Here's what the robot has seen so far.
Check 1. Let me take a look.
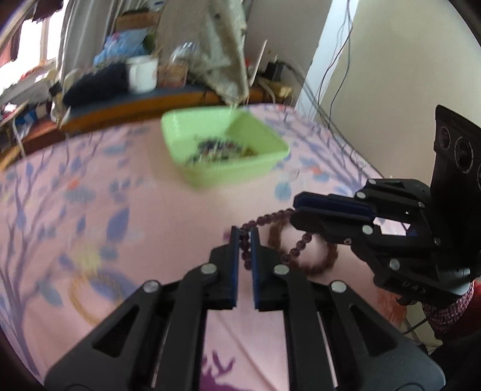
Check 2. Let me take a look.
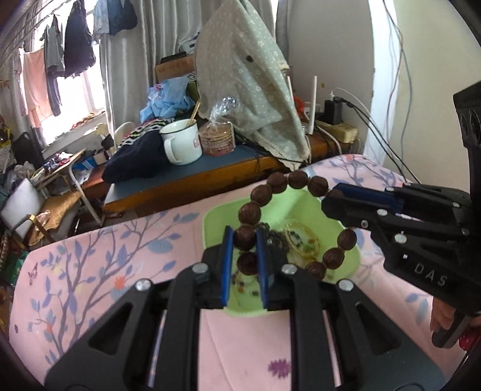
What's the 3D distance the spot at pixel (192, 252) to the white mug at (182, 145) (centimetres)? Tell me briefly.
About 22.7cm.
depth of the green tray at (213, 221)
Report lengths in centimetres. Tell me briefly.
Depth: 26.7cm.
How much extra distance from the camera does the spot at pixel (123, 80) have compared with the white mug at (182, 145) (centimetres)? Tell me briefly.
About 65.0cm.
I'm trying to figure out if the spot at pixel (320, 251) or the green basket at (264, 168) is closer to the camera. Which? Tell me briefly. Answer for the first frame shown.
The spot at pixel (320, 251) is in front.
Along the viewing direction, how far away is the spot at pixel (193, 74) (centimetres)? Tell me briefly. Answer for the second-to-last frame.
Its depth is about 42.2cm.
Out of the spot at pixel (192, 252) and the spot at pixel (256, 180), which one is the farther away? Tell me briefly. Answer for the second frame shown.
I think the spot at pixel (256, 180).
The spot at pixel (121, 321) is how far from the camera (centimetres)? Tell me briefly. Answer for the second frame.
Its depth is about 4.5cm.
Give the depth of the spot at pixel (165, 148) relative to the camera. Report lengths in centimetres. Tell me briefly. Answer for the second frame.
I'd estimate 34.6cm.
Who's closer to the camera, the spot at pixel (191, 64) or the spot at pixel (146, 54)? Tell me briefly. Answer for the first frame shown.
That would be the spot at pixel (191, 64).
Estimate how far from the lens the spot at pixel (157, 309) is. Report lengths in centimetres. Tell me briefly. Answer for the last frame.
Somewhere near 6.2cm.
